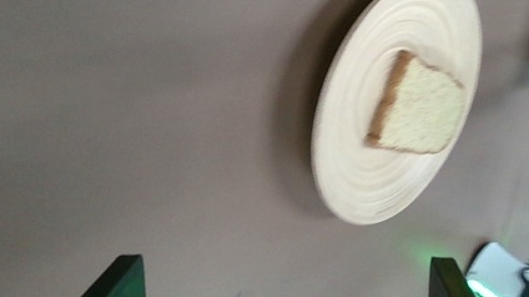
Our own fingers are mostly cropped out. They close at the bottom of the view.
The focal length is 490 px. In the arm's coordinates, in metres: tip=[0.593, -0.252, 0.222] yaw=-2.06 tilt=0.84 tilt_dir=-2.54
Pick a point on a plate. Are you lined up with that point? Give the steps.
Plate: pixel (426, 15)
Where the gripper would land, going straight down: (51, 96)
Offset right in the picture ≈ 0.393 m
Offset up in the picture ≈ -0.021 m, after correcting for the viewing angle (in raw pixels, the point is above the landing spot)
Picture right, in the arm's axes = (cos(yaw), sin(yaw)) = (cos(-2.06), sin(-2.06)) = (-0.470, -0.883)
Picture up, in the arm's axes = (-sin(yaw), cos(yaw)) = (0.883, -0.470)
Move = offset right × picture right + offset up × picture up = 0.393 × (-0.470, -0.883) + (-0.021) × (0.883, -0.470) = (-0.203, -0.337) m
New position = tip + move = (0.593, -0.252) + (-0.203, -0.337) = (0.390, -0.589) m
Length of the move = √((-0.203)² + (-0.337)²) = 0.393 m
Lined up (within 0.02 m)? 0.393 ≥ 0.02, so no
